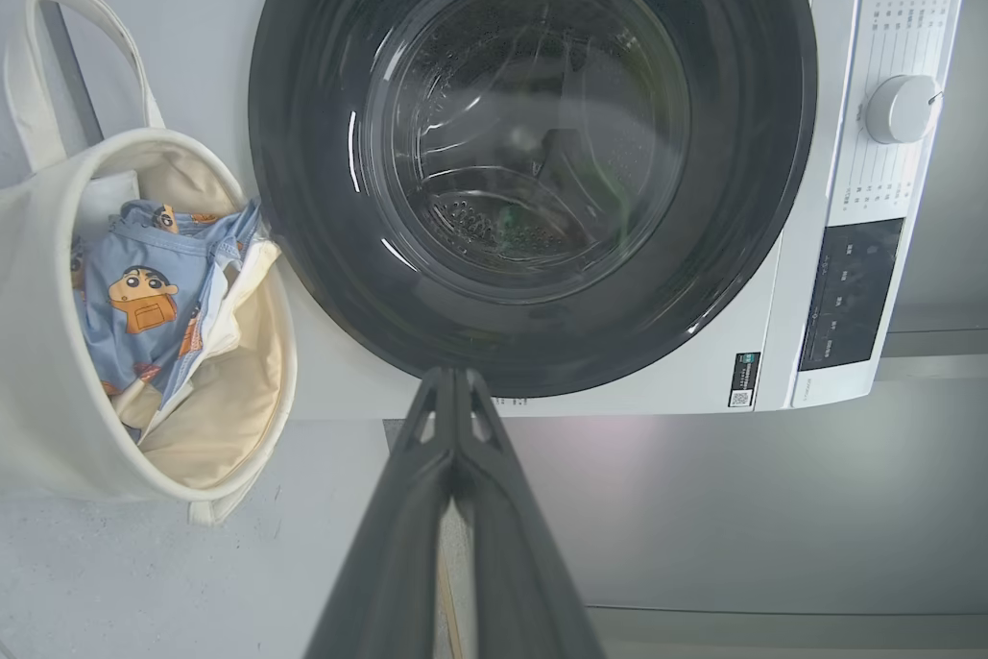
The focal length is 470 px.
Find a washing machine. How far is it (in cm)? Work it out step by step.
Position in the image: (590, 181)
Edge pixels: (265, 206), (916, 206)
Span in pixels = 916 − 265 = 651 px
Actual span ≈ 60.0 cm
Depth = focal length × actual span / span in pixels = 470 × 60.0 / 651 = 43.3 cm
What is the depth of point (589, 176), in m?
0.440
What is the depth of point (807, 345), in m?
0.478
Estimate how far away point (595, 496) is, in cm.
171.4
